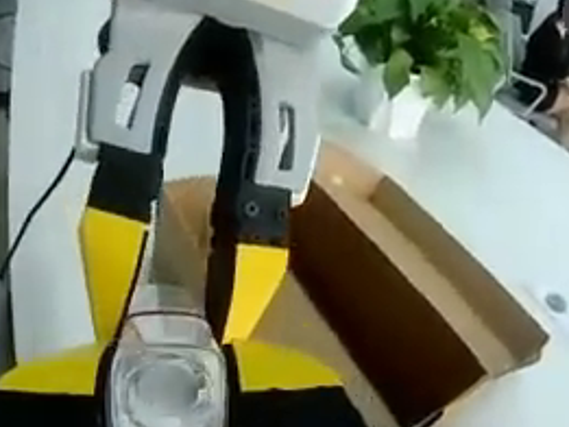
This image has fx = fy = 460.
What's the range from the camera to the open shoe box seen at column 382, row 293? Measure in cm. roughly 39.6 cm
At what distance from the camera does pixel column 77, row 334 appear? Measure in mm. roughly 352 mm
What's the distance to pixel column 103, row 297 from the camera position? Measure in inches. roughly 5.3 in
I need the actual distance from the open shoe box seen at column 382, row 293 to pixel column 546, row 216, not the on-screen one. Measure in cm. roughly 49.3 cm
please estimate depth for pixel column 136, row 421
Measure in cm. roughly 10.1 cm
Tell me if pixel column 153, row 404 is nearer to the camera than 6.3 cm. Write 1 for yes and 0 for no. 0
